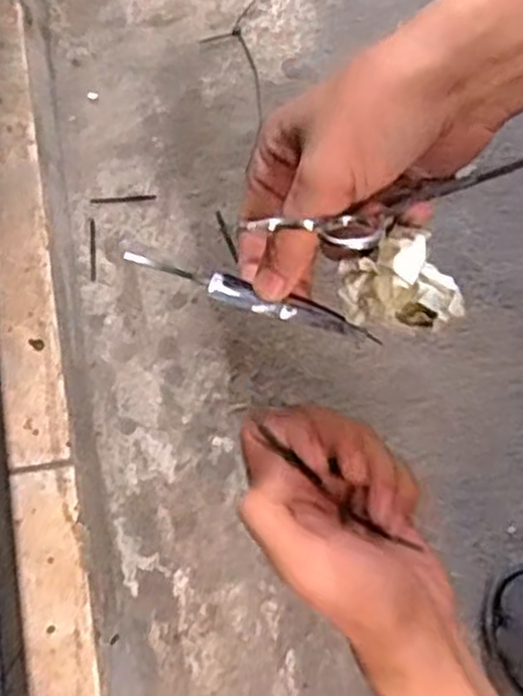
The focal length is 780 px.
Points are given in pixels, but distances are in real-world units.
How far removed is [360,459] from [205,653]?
21.9 cm

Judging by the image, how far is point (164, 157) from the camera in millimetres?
555

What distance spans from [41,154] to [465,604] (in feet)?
1.362

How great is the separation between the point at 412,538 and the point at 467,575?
16.0cm

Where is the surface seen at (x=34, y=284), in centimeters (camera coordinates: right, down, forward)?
(-13.9, -3.9, 46.6)

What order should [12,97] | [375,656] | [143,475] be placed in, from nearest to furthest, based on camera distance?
[375,656]
[12,97]
[143,475]

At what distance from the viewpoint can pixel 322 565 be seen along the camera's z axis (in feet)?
1.177

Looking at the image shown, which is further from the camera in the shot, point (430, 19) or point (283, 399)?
point (283, 399)

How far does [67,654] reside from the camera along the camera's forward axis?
458mm

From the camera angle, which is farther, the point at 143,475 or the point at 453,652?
the point at 143,475

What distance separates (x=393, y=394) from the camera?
1.831 feet

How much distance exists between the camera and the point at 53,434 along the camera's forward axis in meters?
0.463

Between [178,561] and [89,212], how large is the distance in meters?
0.249

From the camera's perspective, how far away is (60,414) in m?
0.464

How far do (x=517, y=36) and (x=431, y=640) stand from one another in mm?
264

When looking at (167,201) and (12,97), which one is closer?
(12,97)

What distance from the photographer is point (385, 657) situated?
369 mm

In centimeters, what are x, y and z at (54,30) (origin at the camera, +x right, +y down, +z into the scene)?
(-15.6, -23.9, 55.2)

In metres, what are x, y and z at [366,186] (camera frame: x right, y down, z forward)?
(0.043, -0.068, 0.323)

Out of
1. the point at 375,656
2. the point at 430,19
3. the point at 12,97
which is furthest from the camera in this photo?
the point at 12,97

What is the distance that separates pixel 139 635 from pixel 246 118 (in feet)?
1.209

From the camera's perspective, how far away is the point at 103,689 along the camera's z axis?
46.3 cm

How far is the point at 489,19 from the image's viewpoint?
298 mm
